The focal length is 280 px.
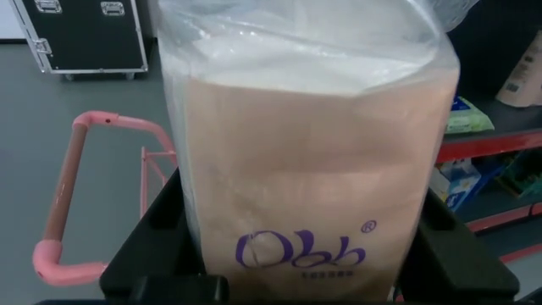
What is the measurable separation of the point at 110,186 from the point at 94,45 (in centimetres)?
128.8

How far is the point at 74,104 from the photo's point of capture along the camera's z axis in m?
2.08

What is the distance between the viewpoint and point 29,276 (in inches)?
47.05

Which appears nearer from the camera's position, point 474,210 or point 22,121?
point 474,210

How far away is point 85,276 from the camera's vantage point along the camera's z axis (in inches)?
14.44

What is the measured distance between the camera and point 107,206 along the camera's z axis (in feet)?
4.78

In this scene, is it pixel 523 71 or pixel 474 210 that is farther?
pixel 474 210

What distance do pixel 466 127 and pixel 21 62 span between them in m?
3.20

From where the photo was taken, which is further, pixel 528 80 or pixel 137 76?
pixel 137 76

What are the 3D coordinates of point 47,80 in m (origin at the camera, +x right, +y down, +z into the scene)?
(-1.803, -0.613, 2.256)

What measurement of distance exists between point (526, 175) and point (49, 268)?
1471 mm

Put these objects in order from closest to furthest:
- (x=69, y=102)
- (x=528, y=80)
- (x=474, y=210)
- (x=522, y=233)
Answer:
(x=528, y=80) → (x=474, y=210) → (x=522, y=233) → (x=69, y=102)

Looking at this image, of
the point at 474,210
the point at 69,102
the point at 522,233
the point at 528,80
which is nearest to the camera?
the point at 528,80

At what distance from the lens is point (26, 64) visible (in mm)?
2380

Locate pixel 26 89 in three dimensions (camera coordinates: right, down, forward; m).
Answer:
(-1.872, -0.518, 2.149)

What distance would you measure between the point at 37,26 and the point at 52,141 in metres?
0.89

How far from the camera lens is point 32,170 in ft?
5.26

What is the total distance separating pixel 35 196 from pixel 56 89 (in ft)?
3.64

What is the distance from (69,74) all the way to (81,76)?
91 millimetres

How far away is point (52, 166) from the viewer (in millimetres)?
1645

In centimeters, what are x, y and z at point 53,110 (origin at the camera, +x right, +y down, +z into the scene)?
(-155.6, -33.2, 200.7)

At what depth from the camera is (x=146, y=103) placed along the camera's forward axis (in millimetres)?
2220

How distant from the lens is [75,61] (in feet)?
7.17
